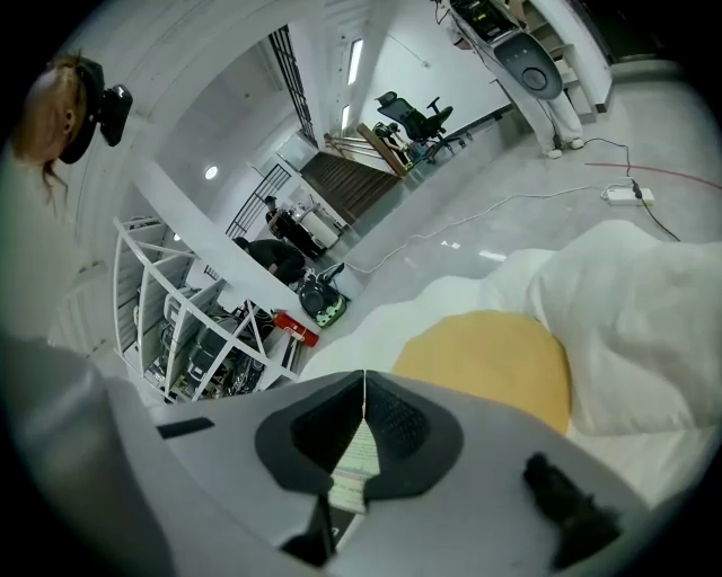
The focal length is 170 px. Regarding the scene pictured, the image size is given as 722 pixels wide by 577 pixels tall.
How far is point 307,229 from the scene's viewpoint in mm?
3107

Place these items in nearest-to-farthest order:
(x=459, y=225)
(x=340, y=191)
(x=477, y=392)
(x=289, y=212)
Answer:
(x=477, y=392) → (x=459, y=225) → (x=289, y=212) → (x=340, y=191)

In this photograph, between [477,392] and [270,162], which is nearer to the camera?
[477,392]

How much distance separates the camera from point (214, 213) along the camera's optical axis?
5.86 meters

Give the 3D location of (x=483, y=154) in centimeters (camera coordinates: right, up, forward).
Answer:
(129.1, 145.0, 134.0)

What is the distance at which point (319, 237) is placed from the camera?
3208 mm

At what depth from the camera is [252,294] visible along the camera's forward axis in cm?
146.5

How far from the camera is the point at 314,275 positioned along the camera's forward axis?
157.5 centimetres

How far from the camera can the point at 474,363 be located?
0.29m

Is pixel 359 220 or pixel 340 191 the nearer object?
pixel 359 220

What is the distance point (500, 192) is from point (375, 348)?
1418 millimetres

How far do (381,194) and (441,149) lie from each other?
1.65 meters

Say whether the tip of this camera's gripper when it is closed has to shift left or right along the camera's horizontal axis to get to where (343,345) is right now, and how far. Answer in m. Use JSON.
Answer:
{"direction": "left", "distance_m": 0.065}

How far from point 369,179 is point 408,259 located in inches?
133.02

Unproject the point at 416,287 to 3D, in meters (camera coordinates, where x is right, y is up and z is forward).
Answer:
(0.332, 0.000, 1.053)

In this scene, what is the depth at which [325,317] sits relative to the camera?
1.50m

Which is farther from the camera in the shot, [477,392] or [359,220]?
[359,220]

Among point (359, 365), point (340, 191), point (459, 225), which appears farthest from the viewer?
point (340, 191)

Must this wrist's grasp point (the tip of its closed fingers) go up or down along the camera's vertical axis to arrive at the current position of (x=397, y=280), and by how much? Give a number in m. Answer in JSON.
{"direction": "up", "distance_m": 0.113}

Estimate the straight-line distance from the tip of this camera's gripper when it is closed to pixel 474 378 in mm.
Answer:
289

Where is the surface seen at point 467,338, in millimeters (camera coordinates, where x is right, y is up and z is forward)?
(232, -114, 341)

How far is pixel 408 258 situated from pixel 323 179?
5.21 meters

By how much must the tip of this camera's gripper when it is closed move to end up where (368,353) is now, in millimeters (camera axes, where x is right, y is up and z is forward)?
(18, -145, 388)

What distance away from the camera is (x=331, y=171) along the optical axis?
4.94m

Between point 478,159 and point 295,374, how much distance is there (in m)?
2.80

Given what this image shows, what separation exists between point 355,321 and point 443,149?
8.313 feet

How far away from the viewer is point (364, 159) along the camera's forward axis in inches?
154.18
